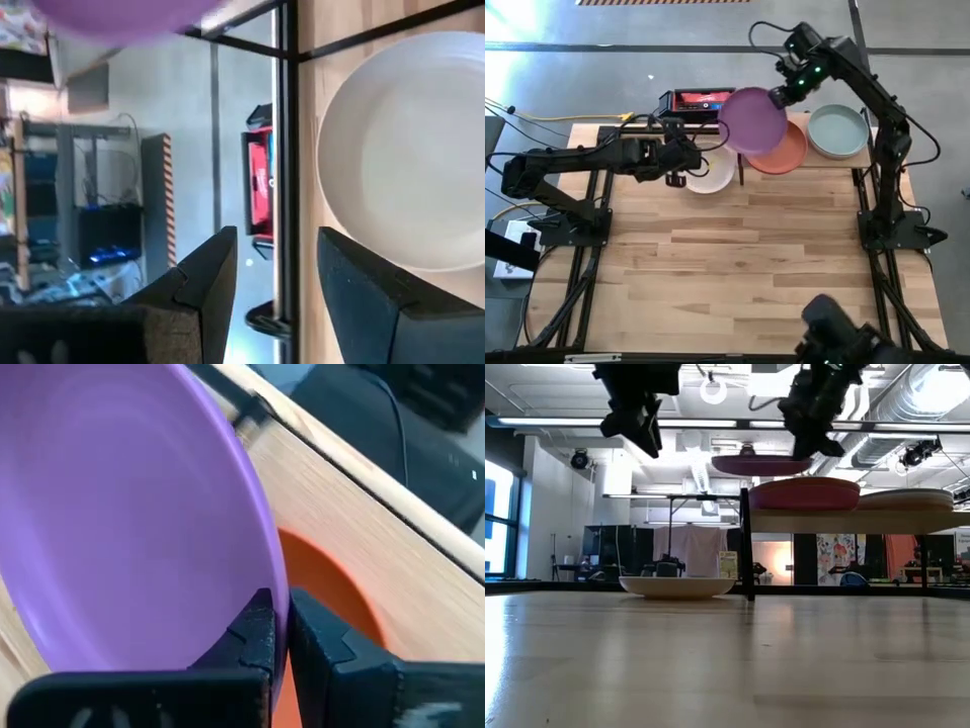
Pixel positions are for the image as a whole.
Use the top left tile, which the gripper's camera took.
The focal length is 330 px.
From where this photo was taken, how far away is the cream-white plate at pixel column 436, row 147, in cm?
About 28.4 cm.

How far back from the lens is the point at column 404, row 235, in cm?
About 30.7 cm.

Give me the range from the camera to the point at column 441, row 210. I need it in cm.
About 28.2 cm.

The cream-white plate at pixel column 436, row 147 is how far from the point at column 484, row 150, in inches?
About 1.4 in.

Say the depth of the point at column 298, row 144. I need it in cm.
About 40.4 cm.

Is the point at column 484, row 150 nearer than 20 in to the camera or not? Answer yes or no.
Yes.

